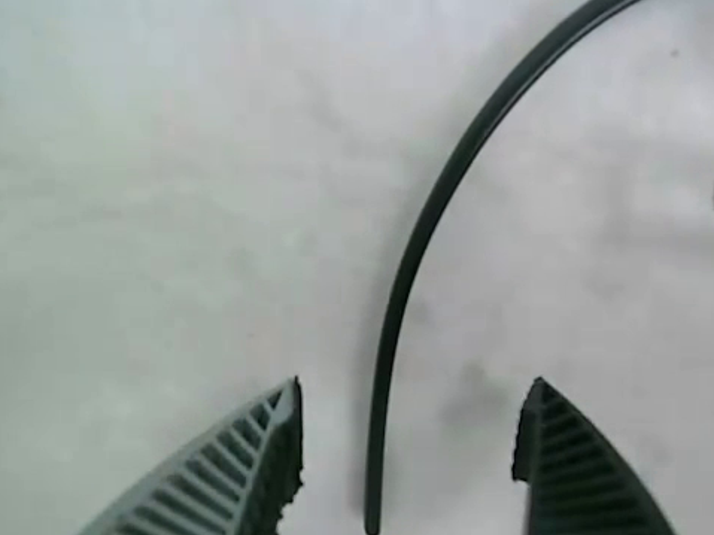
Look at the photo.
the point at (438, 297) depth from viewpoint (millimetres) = 126
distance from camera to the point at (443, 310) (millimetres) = 127
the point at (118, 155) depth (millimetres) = 122
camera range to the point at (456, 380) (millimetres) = 130
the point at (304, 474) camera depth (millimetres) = 136
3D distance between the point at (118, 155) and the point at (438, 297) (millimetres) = 64
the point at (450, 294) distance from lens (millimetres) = 126
